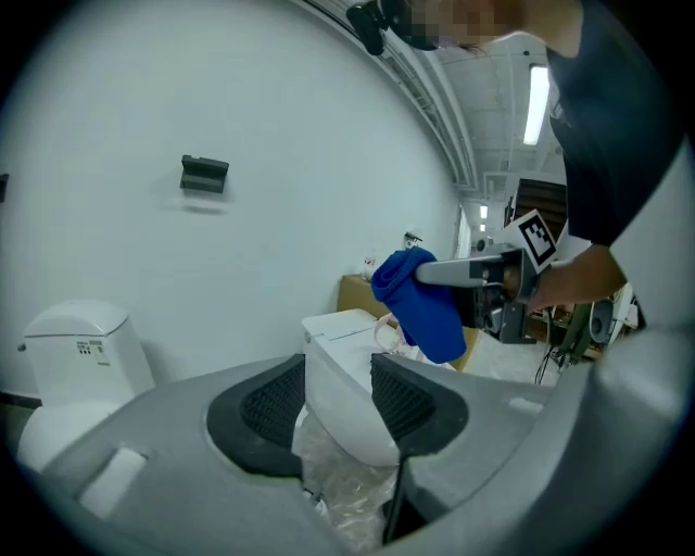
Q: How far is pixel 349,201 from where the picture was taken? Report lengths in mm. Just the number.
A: 992
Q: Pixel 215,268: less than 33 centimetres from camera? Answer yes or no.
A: No
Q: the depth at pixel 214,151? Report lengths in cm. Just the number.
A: 45.3
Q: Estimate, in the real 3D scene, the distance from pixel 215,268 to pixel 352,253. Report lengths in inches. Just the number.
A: 31.7
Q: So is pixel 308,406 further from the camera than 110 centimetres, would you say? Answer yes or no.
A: No
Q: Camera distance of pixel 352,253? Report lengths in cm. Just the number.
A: 111.3
